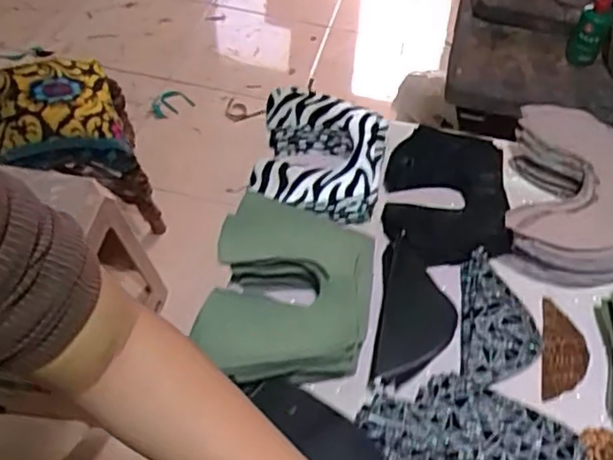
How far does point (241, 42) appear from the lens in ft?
6.767

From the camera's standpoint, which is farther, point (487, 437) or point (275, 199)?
point (275, 199)

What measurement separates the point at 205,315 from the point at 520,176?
39.0 centimetres

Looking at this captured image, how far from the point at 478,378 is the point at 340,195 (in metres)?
0.228

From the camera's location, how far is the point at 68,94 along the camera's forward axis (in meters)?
1.343

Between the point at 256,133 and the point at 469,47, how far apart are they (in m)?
0.974

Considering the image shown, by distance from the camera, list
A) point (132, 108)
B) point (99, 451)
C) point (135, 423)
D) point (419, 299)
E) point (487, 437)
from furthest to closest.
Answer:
point (132, 108) → point (99, 451) → point (419, 299) → point (487, 437) → point (135, 423)

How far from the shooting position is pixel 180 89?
189.9 centimetres

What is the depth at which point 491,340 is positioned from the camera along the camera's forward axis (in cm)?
58.9

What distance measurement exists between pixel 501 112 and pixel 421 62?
61.24 inches

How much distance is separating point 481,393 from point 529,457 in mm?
65

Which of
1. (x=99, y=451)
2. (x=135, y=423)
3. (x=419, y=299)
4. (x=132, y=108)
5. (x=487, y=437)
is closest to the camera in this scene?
(x=135, y=423)

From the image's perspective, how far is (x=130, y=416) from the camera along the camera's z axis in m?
0.374

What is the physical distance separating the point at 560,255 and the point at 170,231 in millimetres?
1212

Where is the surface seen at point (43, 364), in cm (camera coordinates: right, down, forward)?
(-13.6, 7.0, 34.4)

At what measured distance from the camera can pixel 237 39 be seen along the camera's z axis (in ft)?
6.807

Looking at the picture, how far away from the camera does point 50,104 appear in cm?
131.0

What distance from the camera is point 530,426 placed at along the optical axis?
0.529m

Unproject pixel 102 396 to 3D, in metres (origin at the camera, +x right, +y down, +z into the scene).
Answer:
(-0.116, 0.095, 0.375)

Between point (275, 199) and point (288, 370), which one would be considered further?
point (275, 199)

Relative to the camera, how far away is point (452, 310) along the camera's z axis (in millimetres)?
616

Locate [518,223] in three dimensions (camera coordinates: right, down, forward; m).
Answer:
(0.215, -0.007, 0.643)

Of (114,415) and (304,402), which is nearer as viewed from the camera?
(114,415)
